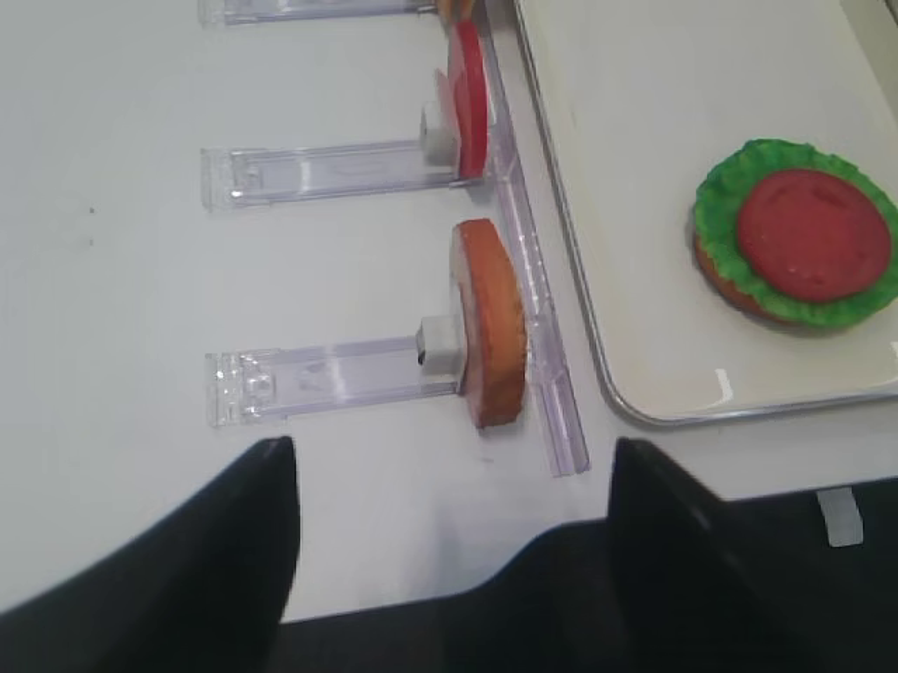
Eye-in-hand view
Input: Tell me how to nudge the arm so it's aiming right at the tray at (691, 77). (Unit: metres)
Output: Right: 0.159 m; up: 0.044 m
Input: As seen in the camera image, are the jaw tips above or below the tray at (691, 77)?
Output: Below
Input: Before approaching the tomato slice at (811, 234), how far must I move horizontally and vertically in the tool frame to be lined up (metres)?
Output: Right: 0.197 m; down: 0.031 m
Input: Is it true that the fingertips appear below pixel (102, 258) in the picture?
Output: Yes
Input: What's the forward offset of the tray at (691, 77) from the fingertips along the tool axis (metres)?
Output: 0.368 m
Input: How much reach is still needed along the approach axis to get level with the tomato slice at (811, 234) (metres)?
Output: 0.259 m
